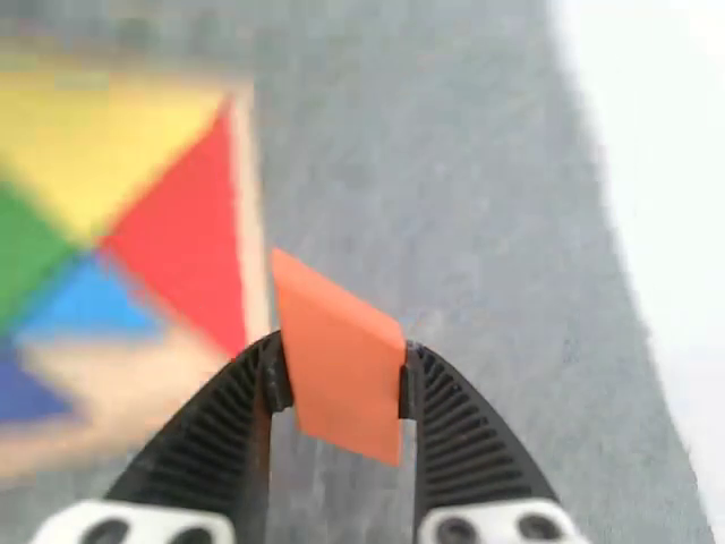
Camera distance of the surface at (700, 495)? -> Approx. 38.6 centimeters.
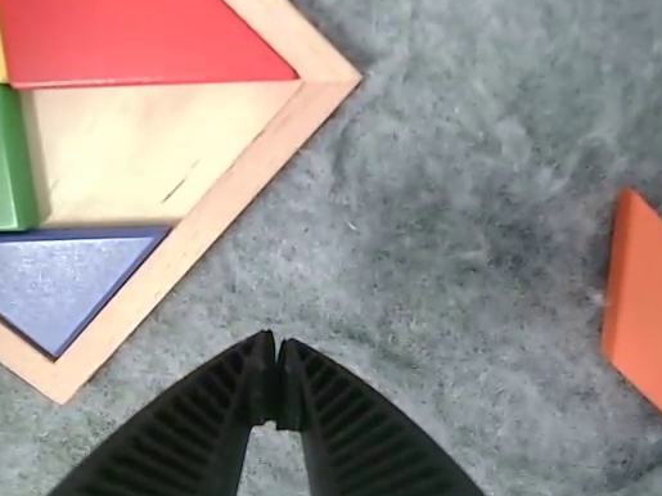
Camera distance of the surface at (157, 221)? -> Approx. 15.4 centimeters.
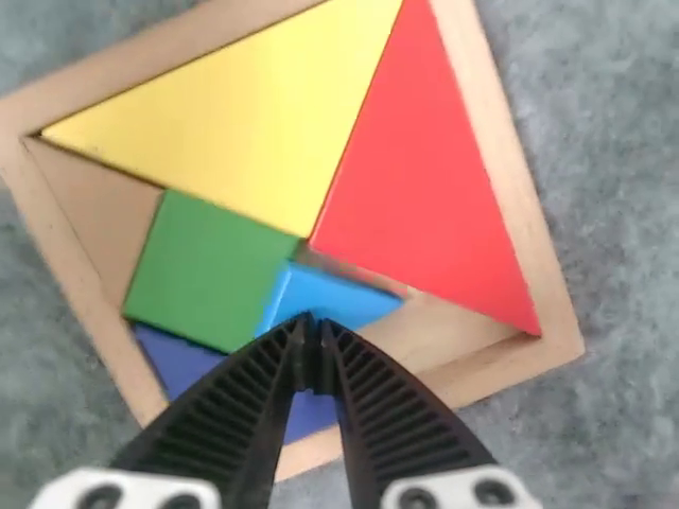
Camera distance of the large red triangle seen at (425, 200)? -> Approx. 12.2 centimeters.
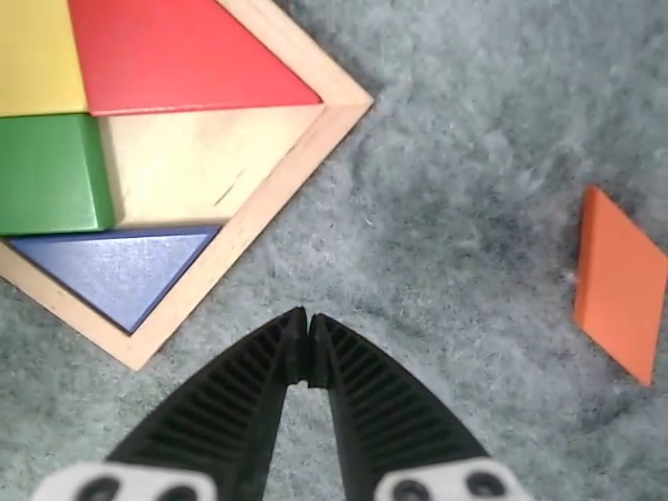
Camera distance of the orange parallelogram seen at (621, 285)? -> Approx. 15.4 centimeters.
